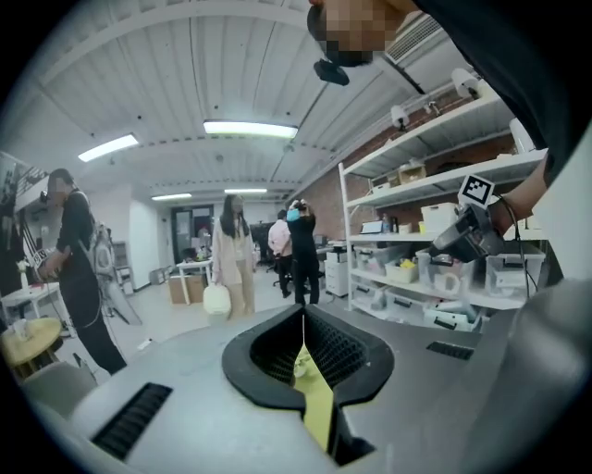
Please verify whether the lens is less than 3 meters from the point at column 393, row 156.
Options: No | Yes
Yes
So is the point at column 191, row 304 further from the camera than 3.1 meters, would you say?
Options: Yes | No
No
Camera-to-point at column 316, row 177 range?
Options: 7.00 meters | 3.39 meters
3.39 meters
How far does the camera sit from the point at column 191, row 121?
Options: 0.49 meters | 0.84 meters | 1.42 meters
1.42 meters
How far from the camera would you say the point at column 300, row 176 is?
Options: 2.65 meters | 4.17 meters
4.17 meters
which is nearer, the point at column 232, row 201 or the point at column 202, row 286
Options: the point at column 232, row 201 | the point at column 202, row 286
the point at column 232, row 201
